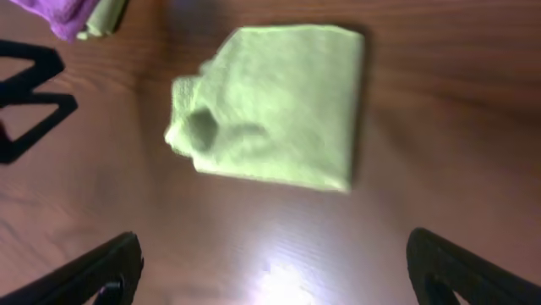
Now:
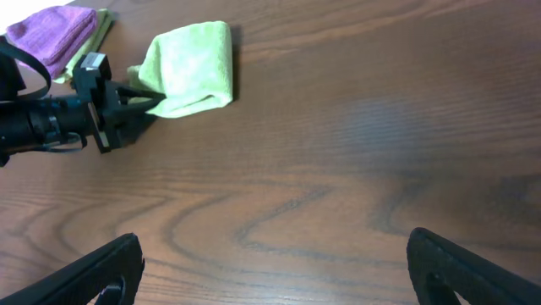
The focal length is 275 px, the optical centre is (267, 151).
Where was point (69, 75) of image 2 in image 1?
[95, 35]
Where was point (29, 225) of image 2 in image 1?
[69, 239]
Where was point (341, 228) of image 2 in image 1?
out of view
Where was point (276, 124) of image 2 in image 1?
hidden
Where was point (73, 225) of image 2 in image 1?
hidden
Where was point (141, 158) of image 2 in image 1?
[203, 211]
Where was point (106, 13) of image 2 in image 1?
out of view
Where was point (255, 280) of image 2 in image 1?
out of view
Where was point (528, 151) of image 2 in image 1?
out of view
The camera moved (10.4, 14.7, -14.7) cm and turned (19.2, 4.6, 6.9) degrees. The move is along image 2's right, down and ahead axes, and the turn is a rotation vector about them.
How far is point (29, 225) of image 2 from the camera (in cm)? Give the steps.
In image 1: (69, 239)
Lens distortion: small
With the camera's turn undone = (69, 239) rotated by (-19.2, -4.6, -6.9) degrees = (6, 405)
Disparity in y = 405 - 225 = 180 px
Pixels from centre = 405 - 151 = 254 px
Depth = (focal length * move down - pixels from centre * move ahead) / disparity = (275 * 14.7 - 254 * (-14.7)) / 180 = (4042.5 - (-3733.8)) / 180 = 7776.3 / 180 = 43.2 cm
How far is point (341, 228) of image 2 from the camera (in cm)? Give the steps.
In image 1: out of view, so can't triangulate
Depth ~ 24.8 cm
